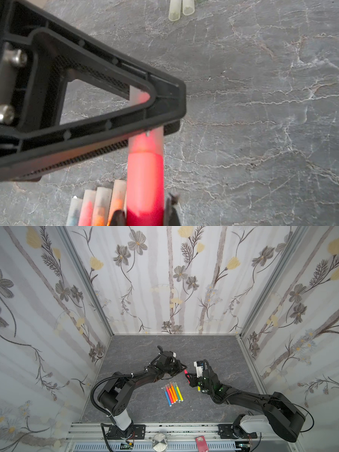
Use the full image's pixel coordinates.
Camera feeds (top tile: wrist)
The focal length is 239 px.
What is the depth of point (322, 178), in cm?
16.6
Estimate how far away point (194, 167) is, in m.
0.215
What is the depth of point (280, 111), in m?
0.200
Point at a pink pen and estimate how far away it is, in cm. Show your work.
Pixel: (145, 178)
Opposite edges: (126, 217), (162, 217)
Apparent size = 162 - 126 = 36 px
True size ≈ 1.3 cm
Depth = focal length × true size / apparent size = 239 × 1.3 / 36 = 8.6 cm
